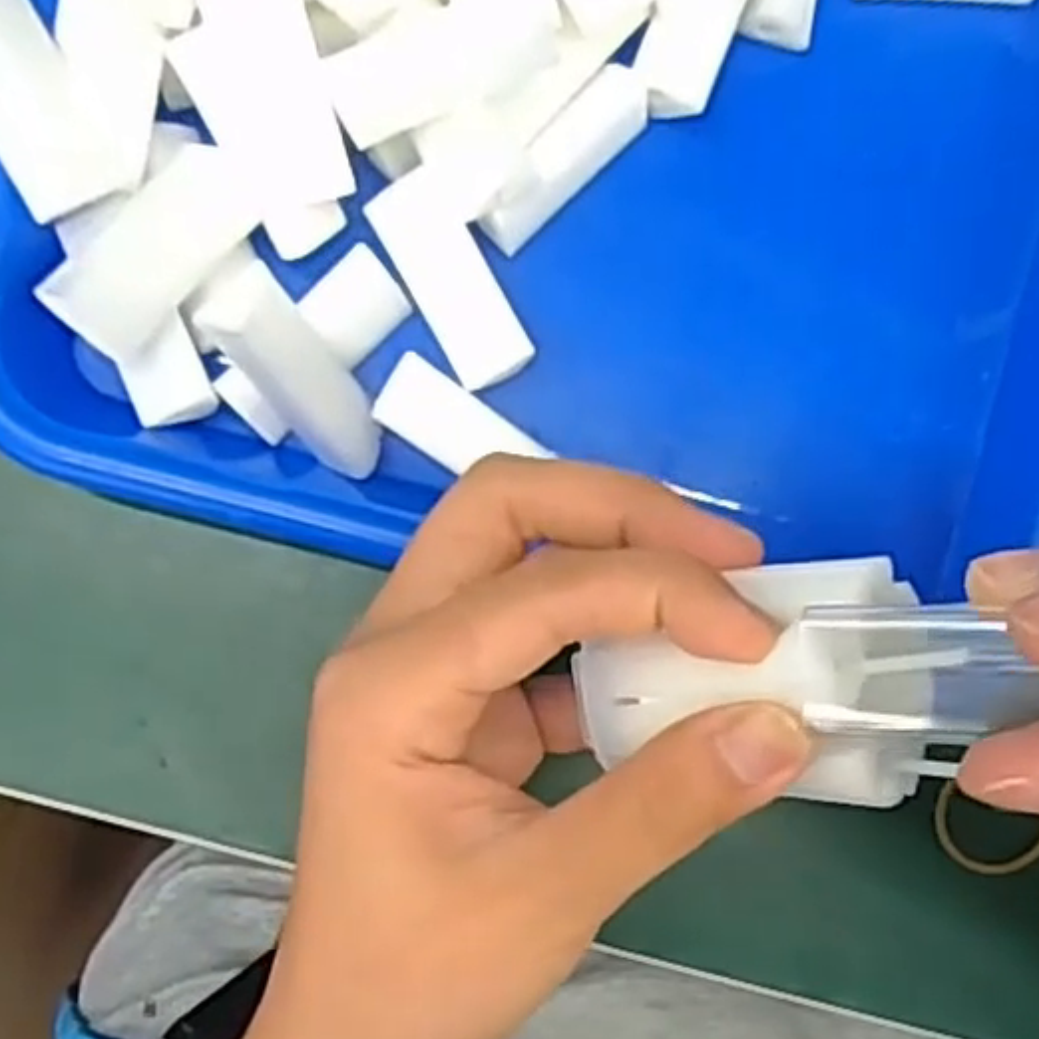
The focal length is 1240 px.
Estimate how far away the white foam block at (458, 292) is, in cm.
27.3
